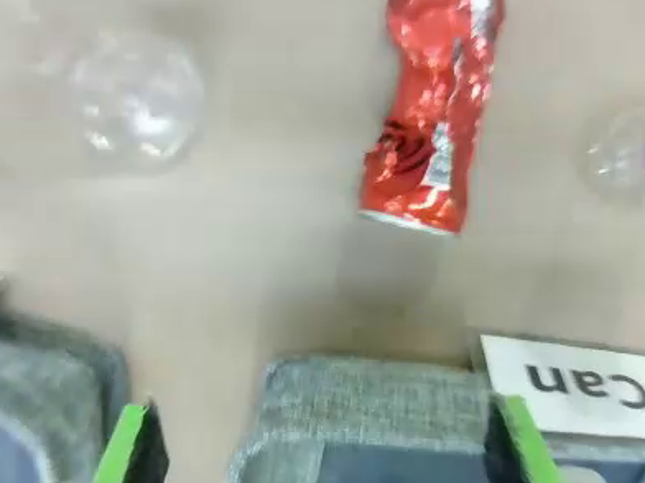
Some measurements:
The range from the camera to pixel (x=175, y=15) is 30 cm.
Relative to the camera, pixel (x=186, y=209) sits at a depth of 32 cm.
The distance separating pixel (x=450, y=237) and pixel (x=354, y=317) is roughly 7 cm.
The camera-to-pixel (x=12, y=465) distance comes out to 33 cm.
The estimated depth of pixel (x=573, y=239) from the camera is 31 cm.
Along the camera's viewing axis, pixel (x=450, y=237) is 31 cm out.
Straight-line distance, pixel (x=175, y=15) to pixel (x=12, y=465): 30 cm.
